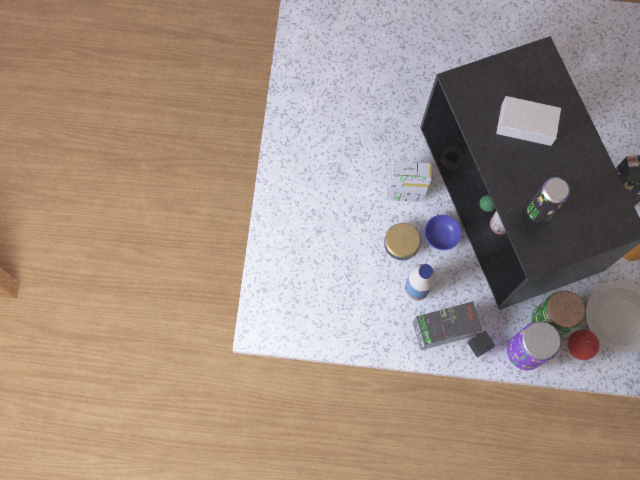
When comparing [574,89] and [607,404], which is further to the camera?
[607,404]

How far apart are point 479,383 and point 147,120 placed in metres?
1.378

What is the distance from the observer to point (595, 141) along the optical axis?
1931mm

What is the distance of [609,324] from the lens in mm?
2110

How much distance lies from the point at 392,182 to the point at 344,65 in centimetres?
39.0

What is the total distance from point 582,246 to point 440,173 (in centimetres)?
45.5

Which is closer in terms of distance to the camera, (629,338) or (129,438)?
(629,338)

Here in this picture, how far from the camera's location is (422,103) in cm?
226.2

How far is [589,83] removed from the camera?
7.503ft

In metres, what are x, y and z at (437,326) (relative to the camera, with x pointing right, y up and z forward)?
(0.261, -0.192, 2.028)

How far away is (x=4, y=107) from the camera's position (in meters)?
3.053

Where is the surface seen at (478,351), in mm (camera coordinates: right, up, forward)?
(355, -250, 2049)

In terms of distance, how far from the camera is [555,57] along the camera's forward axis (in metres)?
1.985

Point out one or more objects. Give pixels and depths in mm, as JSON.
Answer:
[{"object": "bowl", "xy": [442, 232], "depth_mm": 2165}, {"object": "plate", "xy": [616, 315], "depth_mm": 2117}]

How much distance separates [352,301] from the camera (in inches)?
83.38

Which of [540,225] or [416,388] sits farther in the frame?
[416,388]

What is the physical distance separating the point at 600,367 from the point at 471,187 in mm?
511

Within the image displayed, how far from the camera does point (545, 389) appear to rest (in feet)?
9.261
